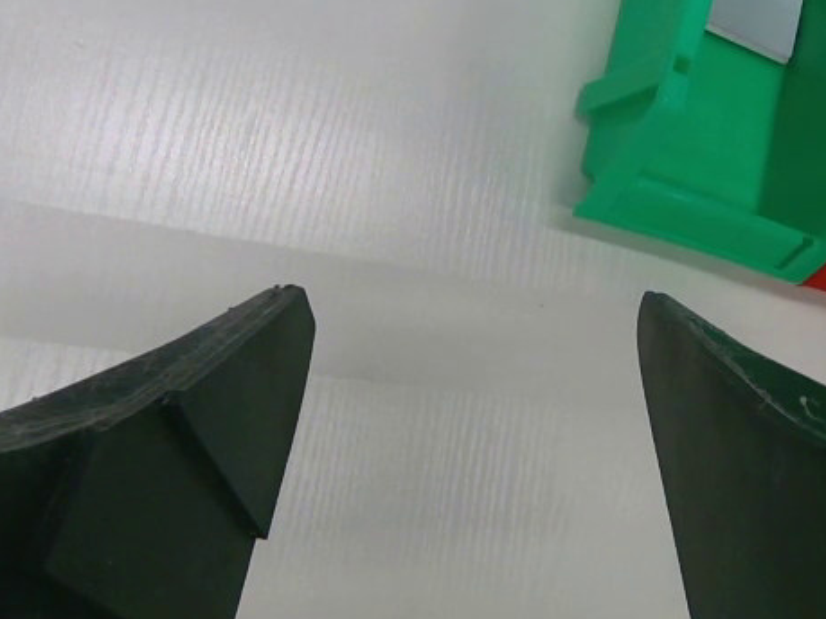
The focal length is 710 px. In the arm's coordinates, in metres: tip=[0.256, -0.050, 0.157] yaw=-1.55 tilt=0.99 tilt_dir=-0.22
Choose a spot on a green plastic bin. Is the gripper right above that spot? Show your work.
Green plastic bin: at (751, 161)
Spot straight below the gripper: (362, 281)
Offset right in the picture ≈ 0.192 m
Offset up in the picture ≈ 0.060 m
Picture right, in the arm's axes = (cos(yaw), sin(yaw)) = (cos(-1.55), sin(-1.55)) = (0.021, -1.000)
Picture up, in the arm's axes = (-sin(yaw), cos(yaw)) = (1.000, 0.021)
Move = offset right × picture right + offset up × picture up = 0.192 × (0.021, -1.000) + 0.060 × (1.000, 0.021) = (0.064, -0.191) m
Goal = tip + move = (0.256, -0.050) + (0.064, -0.191) = (0.320, -0.241) m
Distance to move = √(0.064² + (-0.191)²) = 0.201 m
Lined up (within 0.02 m)? 0.201 ≥ 0.02, so no
